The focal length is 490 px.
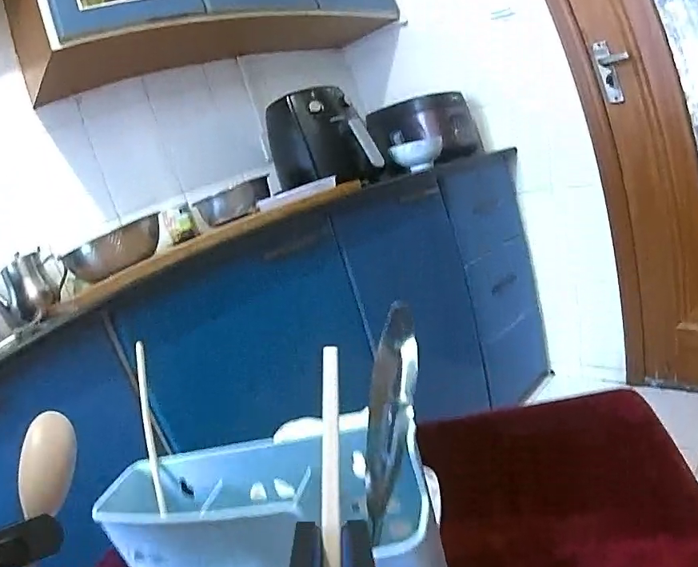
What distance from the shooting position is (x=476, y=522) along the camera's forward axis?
0.333 m

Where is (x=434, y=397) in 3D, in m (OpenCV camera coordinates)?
(0.212, 0.276, 1.172)

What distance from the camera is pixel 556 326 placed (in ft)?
5.145

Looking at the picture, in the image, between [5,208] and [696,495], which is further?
[5,208]

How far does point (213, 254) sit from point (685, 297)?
1.268 m

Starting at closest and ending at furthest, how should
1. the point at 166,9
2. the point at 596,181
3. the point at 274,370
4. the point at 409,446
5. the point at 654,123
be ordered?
the point at 409,446, the point at 274,370, the point at 166,9, the point at 654,123, the point at 596,181

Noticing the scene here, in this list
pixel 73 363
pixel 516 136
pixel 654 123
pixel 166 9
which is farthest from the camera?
pixel 516 136

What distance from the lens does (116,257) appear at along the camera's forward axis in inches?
32.11

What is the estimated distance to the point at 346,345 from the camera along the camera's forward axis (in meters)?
0.983

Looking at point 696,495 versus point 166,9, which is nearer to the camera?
point 696,495

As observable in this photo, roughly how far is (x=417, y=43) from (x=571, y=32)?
1.748 feet

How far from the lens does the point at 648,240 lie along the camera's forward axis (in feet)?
4.070

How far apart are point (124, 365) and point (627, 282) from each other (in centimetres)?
135.1

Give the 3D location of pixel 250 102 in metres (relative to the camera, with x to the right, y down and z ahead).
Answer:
(-0.296, -0.587, 1.469)

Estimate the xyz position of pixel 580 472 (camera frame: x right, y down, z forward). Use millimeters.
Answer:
(192, 143, 349)

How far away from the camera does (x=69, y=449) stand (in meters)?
0.198

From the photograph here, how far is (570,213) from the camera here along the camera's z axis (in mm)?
1406

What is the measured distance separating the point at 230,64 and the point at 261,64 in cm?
11.3

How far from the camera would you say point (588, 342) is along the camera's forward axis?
1499 mm

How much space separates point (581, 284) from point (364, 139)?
816 millimetres

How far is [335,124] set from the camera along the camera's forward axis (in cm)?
122.6

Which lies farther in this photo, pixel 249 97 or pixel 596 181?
pixel 249 97

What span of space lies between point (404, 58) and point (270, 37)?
1.561 feet
